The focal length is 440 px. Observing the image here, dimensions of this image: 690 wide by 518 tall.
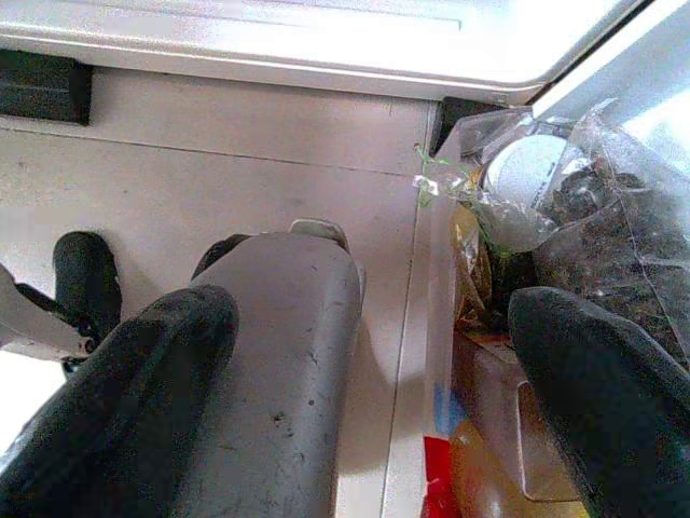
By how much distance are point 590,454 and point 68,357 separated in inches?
22.31

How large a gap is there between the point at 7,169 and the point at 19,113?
0.075 m

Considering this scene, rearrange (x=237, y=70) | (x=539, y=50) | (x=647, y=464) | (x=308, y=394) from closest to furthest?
(x=647, y=464) → (x=308, y=394) → (x=539, y=50) → (x=237, y=70)

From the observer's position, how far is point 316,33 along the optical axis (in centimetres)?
45.5

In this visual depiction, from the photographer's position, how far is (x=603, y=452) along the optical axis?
0.071 metres

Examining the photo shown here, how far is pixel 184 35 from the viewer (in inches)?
17.90

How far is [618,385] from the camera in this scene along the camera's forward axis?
2.69 inches

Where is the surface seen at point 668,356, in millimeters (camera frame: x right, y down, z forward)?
(51, 16, 68)

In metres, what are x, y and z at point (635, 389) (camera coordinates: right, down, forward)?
(0.044, 0.020, 0.065)

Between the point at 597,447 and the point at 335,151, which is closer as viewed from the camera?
the point at 597,447

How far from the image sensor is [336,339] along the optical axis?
0.450 ft

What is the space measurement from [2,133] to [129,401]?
0.663m

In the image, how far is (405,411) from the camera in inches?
22.92

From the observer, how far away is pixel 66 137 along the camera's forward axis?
556mm

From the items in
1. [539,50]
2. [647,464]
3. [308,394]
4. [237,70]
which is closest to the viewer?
[647,464]

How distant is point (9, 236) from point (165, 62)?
0.308 m

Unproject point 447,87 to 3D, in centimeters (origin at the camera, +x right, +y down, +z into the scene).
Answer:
(11.3, -18.3, 47.8)

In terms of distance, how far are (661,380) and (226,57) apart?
497 mm

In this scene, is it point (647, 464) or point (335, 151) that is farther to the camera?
point (335, 151)

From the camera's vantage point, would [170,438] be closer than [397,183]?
Yes

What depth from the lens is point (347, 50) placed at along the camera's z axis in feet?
1.501

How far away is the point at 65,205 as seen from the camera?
56.0cm

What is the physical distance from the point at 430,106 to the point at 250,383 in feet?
1.685
